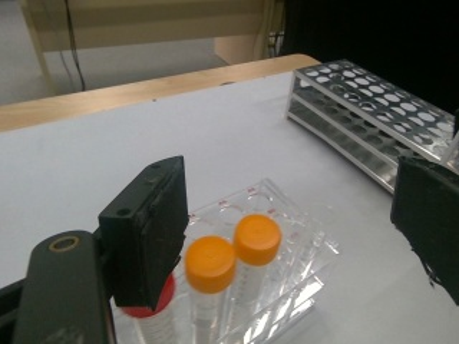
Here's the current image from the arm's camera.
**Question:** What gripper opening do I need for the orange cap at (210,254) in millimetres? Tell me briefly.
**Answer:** 19 mm wide.

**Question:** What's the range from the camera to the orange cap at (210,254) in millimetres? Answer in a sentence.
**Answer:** The camera is 123 mm from the orange cap at (210,254).

